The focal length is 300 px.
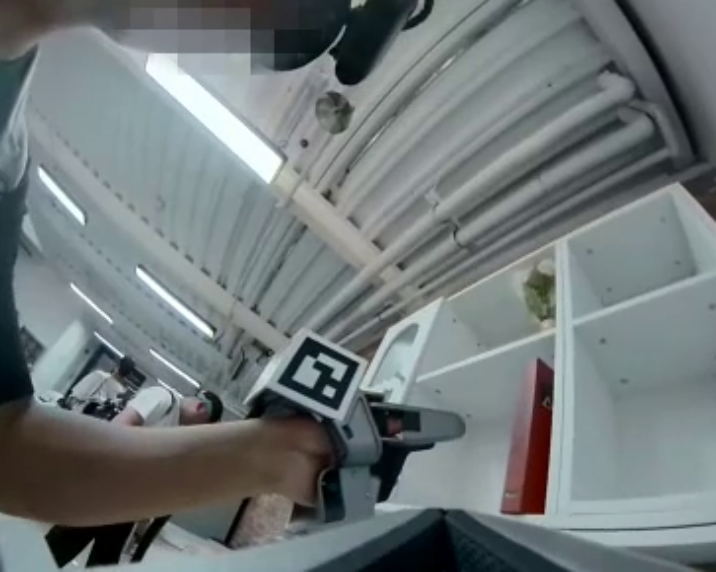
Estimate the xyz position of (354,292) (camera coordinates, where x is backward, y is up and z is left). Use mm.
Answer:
(-2109, -46, 28)

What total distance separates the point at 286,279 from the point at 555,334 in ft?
9.171

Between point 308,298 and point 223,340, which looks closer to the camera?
point 308,298

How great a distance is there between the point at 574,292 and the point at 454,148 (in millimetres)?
1374

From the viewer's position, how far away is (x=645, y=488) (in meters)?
0.266

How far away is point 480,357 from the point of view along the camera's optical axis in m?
0.568

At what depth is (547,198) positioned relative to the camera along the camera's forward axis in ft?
3.768

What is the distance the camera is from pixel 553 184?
1073mm

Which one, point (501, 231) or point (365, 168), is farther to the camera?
point (365, 168)

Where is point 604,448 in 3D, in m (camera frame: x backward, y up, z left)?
(-0.317, -0.251, -0.385)

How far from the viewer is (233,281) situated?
349.4 cm

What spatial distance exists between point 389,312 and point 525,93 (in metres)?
1.540

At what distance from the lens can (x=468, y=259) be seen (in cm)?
154.0

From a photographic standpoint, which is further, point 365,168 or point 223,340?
point 223,340

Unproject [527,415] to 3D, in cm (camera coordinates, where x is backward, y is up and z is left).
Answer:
(-34.9, -18.1, -23.8)

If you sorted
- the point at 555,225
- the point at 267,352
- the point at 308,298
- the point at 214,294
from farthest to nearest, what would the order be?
the point at 267,352 > the point at 214,294 > the point at 308,298 > the point at 555,225

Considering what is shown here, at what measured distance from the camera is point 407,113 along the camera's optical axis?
1.625m

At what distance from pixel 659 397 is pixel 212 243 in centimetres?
360.7

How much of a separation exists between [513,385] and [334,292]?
7.703ft

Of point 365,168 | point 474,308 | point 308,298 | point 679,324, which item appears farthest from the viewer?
point 308,298

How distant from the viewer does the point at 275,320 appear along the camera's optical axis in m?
3.667

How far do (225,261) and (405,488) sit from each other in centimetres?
320.8

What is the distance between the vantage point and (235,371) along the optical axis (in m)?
4.425
